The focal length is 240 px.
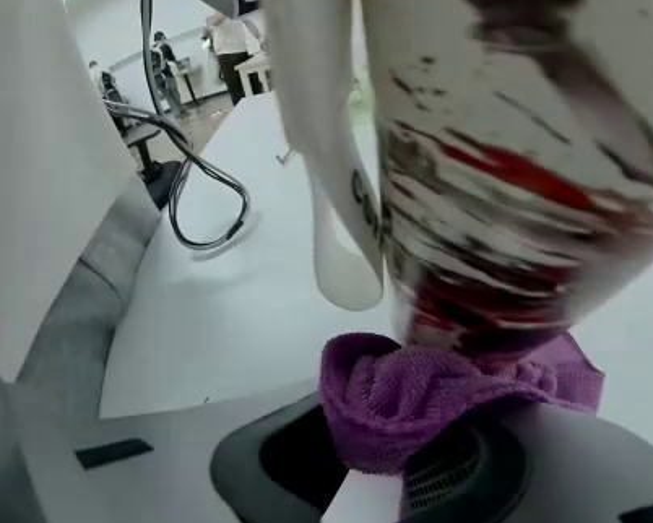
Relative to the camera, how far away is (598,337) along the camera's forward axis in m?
0.120

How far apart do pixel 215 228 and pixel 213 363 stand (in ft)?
0.455

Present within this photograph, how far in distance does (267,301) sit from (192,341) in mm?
71

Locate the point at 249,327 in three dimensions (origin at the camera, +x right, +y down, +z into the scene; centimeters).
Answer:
(-5.9, 4.9, 18.8)

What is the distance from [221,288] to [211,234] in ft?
0.230

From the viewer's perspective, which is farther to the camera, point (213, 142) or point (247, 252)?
point (213, 142)

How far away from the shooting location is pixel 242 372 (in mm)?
170

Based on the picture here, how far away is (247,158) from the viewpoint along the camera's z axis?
0.325m

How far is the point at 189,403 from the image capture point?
6.61 inches

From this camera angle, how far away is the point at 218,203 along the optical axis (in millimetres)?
284

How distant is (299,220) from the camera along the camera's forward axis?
235 mm

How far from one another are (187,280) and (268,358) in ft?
0.387

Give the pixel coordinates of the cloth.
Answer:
[421, 393]

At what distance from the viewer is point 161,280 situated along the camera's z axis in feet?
0.785

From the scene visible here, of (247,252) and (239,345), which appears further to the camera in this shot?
(247,252)

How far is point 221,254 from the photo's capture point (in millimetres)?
238

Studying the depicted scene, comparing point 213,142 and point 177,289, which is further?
point 213,142

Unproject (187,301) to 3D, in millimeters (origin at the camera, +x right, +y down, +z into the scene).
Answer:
(-125, 36, 216)
